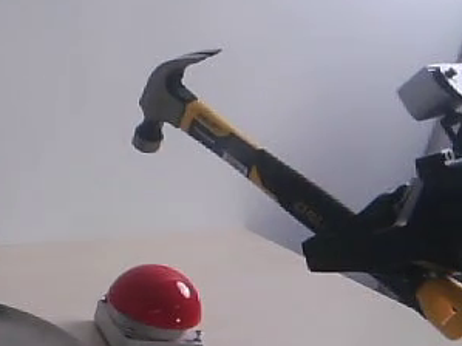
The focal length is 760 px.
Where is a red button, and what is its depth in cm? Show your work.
Location: (152, 294)
Opposite edges: (112, 286), (200, 304)
Size in the image = sqrt((200 - 112)^2 + (304 - 286)^2) = 90 px
Actual size: about 8.4 cm
Depth = focal length * actual size / size in the image = 760 * 8.4 / 90 = 70.9 cm
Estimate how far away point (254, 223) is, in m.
1.23
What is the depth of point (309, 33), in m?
1.12
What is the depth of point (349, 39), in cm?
119.5
